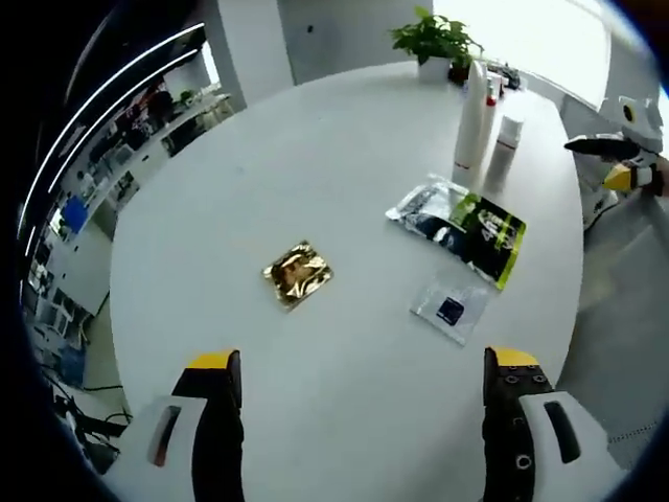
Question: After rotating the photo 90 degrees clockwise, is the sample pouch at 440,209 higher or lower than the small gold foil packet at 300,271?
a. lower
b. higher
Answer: a

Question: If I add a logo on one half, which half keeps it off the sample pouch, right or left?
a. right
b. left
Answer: b

